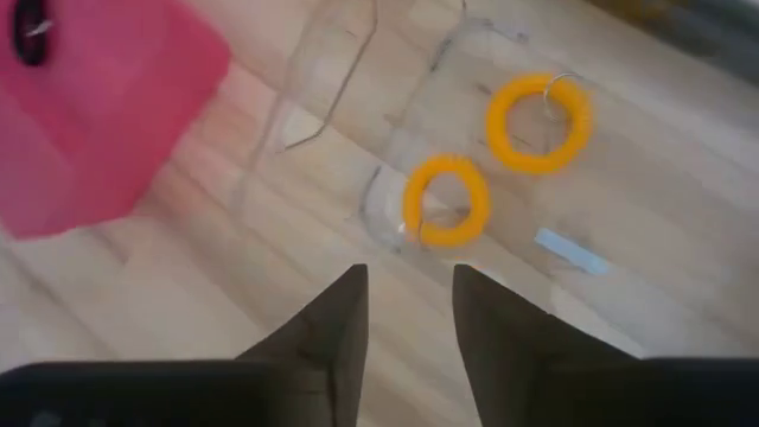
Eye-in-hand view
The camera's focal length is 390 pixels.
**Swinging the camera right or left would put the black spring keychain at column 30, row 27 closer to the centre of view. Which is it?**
Left

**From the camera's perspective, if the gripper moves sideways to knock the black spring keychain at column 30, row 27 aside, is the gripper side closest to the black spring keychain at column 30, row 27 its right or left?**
Left

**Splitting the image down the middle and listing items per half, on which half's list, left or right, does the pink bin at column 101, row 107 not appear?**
Right

